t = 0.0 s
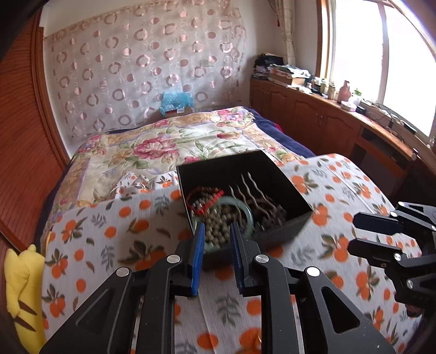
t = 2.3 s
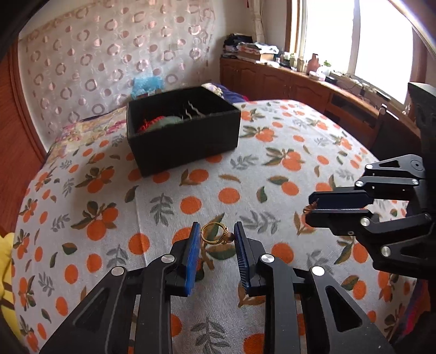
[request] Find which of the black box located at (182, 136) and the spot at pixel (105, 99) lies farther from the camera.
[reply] the spot at pixel (105, 99)
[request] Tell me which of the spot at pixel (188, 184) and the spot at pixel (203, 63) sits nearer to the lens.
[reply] the spot at pixel (188, 184)
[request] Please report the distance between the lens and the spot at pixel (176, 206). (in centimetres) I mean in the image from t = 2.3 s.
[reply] approx. 15.9 centimetres
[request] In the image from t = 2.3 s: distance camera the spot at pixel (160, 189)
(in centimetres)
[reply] approx. 17.2 centimetres
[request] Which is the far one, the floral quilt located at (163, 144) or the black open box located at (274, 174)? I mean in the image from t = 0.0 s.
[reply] the floral quilt
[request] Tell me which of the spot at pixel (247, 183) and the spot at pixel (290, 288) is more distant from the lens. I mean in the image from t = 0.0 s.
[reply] the spot at pixel (247, 183)
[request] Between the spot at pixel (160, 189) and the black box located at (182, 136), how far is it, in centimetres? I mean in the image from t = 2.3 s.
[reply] approx. 6.0 centimetres
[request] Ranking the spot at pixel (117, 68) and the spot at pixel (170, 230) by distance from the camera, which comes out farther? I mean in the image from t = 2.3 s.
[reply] the spot at pixel (117, 68)
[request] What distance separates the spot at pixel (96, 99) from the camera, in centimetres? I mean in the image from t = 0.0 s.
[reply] approx. 129.9 centimetres
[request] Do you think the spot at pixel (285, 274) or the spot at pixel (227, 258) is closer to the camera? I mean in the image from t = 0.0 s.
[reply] the spot at pixel (285, 274)
